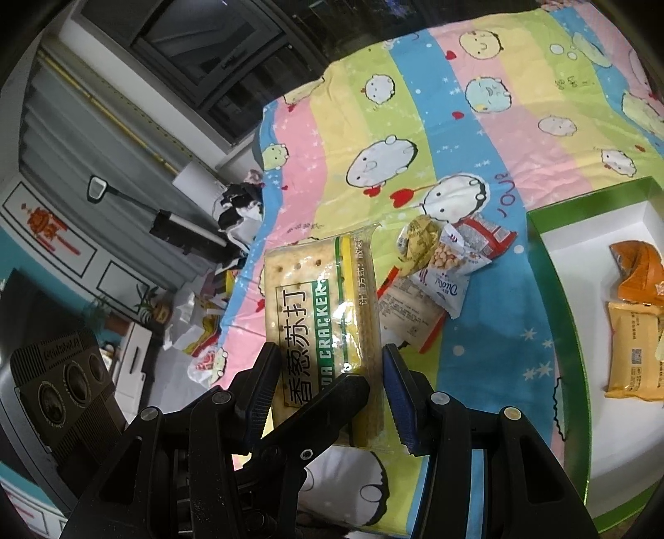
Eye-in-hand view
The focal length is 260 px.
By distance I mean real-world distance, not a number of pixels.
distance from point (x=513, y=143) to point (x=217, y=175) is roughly 140.1 cm
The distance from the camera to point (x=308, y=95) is 52.8 cm.
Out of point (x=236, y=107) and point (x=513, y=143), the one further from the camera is point (x=236, y=107).
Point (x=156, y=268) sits 188.6 cm from the camera.
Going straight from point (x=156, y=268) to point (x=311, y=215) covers 203.3 cm.
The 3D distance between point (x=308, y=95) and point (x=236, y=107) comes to 81.0 cm.
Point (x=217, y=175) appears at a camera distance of 125.8 cm.
